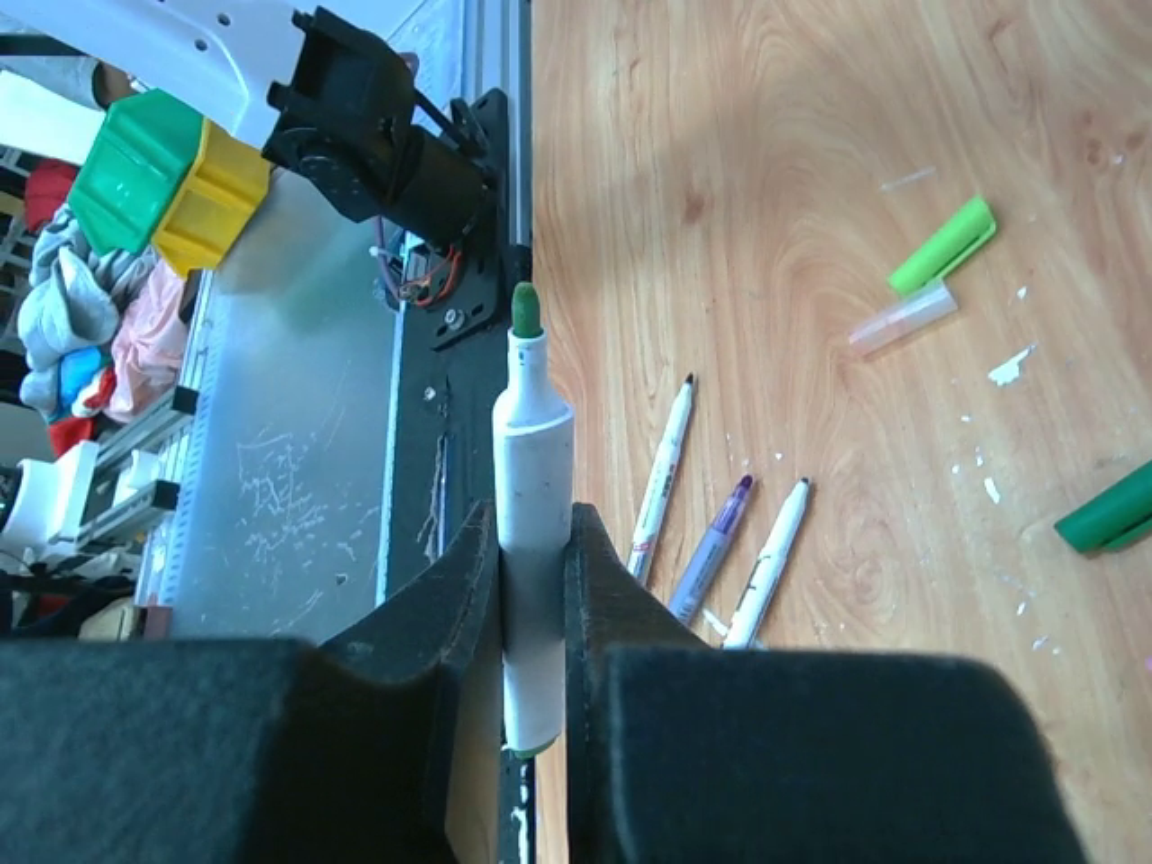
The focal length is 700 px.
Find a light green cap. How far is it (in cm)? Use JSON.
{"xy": [942, 243], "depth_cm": 25.4}
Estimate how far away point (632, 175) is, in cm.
39.6
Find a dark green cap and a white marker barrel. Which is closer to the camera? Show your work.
Dark green cap: pixel (1106, 510), depth ≈ 20.0 cm
White marker barrel: pixel (537, 432), depth ≈ 10.7 cm
Comparison: 10.7 < 20.0
Closer to the camera: white marker barrel
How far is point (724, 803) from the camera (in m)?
0.030
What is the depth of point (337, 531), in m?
0.494
